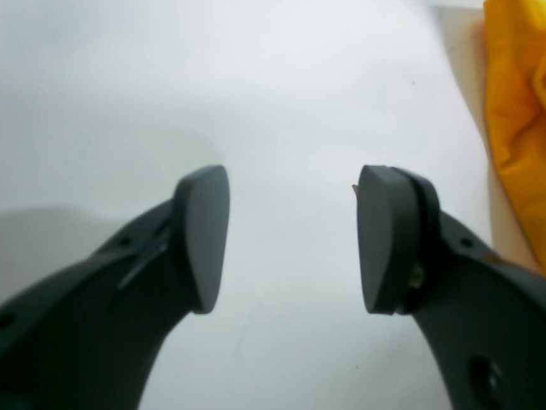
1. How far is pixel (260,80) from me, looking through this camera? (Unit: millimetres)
It's about 166 millimetres away.
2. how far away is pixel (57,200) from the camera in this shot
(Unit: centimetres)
Somewhere near 14.3 centimetres.
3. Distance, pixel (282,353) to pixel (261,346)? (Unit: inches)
About 0.4 inches, straight-line.
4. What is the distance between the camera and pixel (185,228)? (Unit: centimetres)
Pixel (185,228) sits about 8.3 centimetres away.
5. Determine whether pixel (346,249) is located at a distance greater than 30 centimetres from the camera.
No.
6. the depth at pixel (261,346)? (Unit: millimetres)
About 157 millimetres from the camera.
